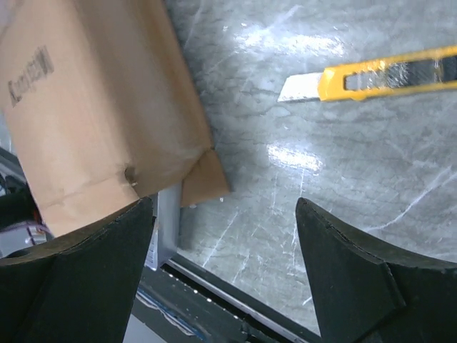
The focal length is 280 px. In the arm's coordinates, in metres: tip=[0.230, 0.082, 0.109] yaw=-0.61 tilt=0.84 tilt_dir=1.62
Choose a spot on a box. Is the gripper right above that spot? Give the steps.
Box: at (102, 107)
Spot straight below the gripper: (297, 168)
Error right in the picture ≈ -0.098 m
Error up in the picture ≈ 0.050 m
Picture right, in the arm's axes = (cos(yaw), sin(yaw)) = (cos(-0.61), sin(-0.61)) = (0.820, -0.573)
Picture up, in the arm's axes = (-sin(yaw), cos(yaw)) = (0.573, 0.820)
Move = error right * picture right + error up * picture up = -0.098 * (0.820, -0.573) + 0.050 * (0.573, 0.820) = (-0.052, 0.097) m
Goal = tip + move = (0.230, 0.082) + (-0.052, 0.097) = (0.178, 0.179) m
Distance to move = sqrt((-0.052)^2 + 0.097^2) = 0.110 m
Lined up (within 0.02 m)? 0.110 >= 0.02, so no
